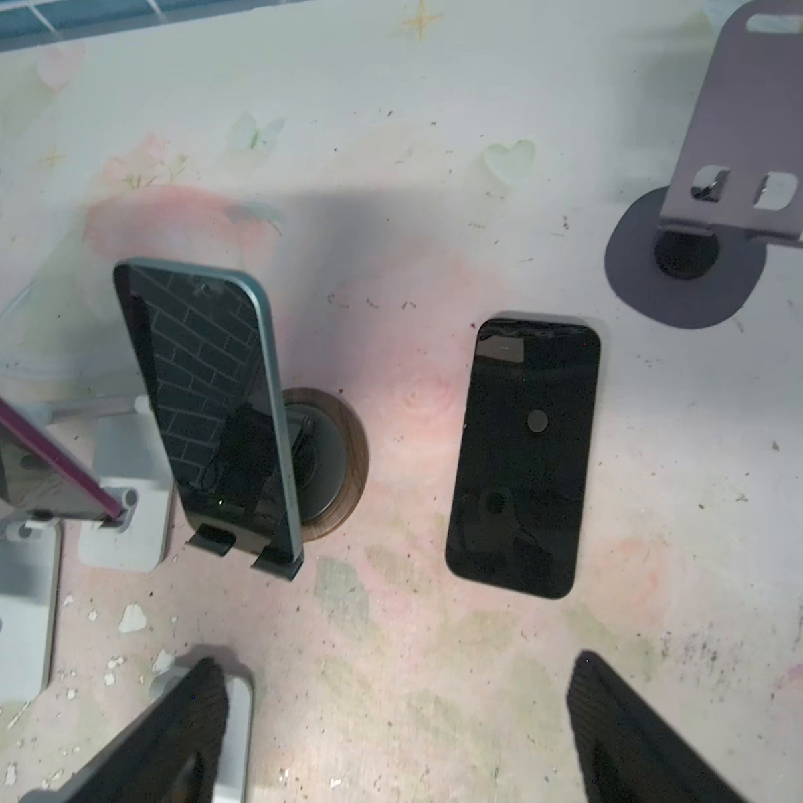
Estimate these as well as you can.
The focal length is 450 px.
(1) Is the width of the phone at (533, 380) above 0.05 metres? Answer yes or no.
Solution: yes
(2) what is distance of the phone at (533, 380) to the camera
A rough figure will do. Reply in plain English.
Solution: Looks like 0.27 metres.
